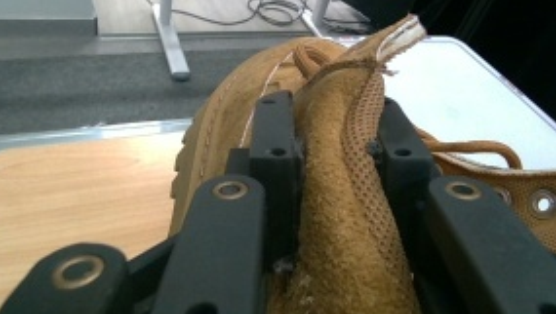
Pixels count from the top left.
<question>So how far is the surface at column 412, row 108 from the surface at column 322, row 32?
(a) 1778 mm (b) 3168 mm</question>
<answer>a</answer>
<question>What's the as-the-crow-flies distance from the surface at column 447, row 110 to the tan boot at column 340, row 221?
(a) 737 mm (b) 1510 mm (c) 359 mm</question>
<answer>c</answer>
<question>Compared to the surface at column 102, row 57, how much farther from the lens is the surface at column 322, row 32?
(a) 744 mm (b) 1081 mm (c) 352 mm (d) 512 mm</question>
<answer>d</answer>
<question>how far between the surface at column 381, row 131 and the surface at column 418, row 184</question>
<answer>16 mm</answer>
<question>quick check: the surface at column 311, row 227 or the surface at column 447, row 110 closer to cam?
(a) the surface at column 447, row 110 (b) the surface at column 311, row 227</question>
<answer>b</answer>
